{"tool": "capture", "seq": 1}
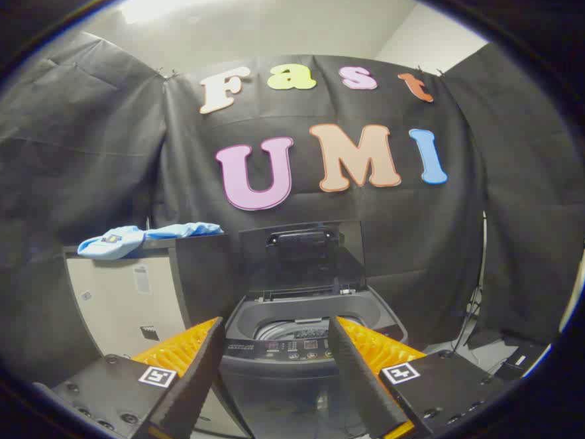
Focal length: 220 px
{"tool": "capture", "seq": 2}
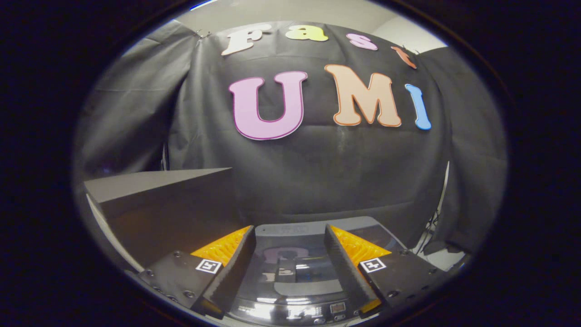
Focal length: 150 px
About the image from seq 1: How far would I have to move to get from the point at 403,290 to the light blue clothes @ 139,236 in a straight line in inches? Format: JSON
{"answer_in": 34.2}
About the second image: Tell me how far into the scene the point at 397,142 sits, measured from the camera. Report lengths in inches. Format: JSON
{"answer_in": 18.8}
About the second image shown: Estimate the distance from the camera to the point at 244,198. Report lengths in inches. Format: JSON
{"answer_in": 20.0}
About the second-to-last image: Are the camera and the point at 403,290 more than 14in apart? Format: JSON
{"answer": true}
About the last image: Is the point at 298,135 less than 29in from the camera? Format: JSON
{"answer": true}
